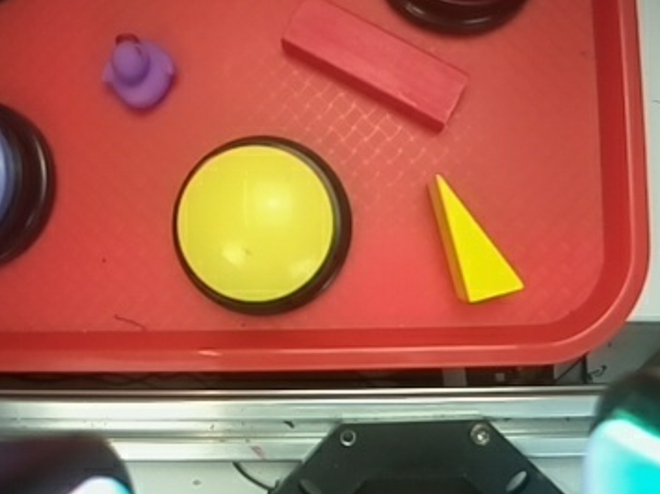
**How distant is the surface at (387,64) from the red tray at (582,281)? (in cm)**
14.5 cm

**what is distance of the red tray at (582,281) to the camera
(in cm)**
30.1 cm

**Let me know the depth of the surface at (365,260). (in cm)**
30.4 cm

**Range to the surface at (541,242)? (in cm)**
30.3 cm

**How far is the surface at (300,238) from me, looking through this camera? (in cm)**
27.3 cm

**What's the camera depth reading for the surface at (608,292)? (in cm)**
29.4 cm

